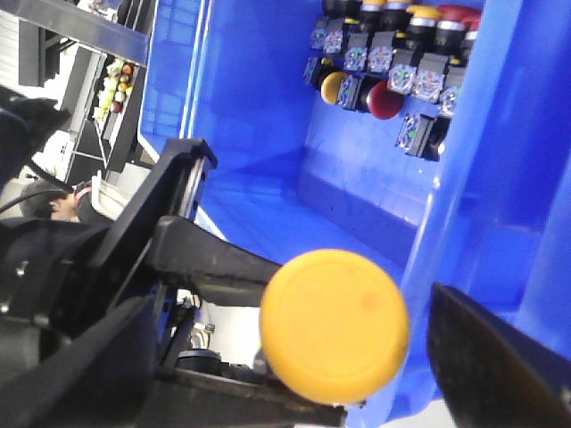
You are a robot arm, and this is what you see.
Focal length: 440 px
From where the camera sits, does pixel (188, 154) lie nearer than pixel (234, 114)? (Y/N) Y
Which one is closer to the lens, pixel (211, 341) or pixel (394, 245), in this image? pixel (394, 245)
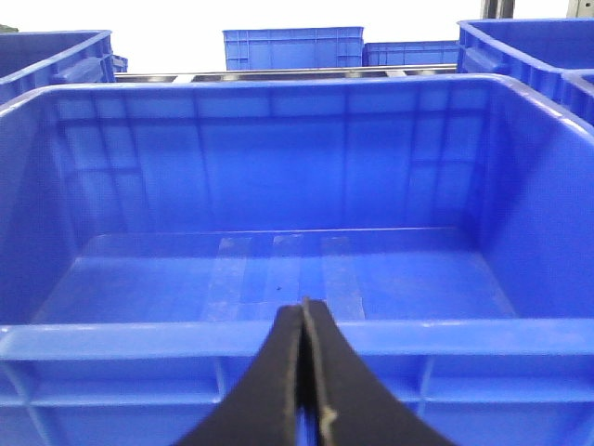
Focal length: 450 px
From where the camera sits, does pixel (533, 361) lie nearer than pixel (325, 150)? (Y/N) Y
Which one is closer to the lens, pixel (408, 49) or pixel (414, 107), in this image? pixel (414, 107)
